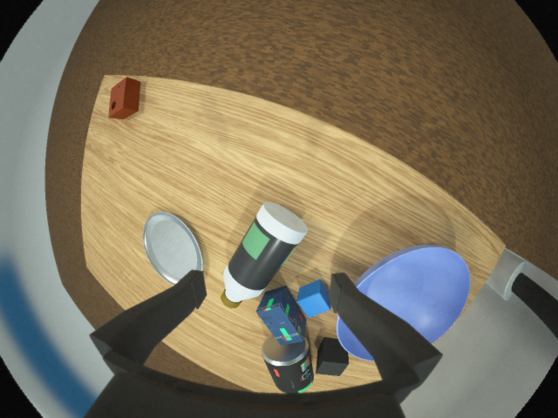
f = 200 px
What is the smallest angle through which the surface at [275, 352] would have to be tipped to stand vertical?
0 deg

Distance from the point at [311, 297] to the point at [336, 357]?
126 mm

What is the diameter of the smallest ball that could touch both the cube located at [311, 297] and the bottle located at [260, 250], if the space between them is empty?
42 mm

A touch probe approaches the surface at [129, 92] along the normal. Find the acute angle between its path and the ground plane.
1 deg

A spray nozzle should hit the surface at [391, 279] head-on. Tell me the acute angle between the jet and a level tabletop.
90 deg

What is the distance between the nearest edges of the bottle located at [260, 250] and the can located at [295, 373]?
80 mm

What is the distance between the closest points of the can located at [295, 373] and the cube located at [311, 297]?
57 mm

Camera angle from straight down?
17 deg

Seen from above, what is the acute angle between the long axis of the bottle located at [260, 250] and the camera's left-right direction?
58 deg

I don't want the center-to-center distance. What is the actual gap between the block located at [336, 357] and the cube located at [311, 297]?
81 mm

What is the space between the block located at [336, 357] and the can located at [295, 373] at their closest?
7 mm

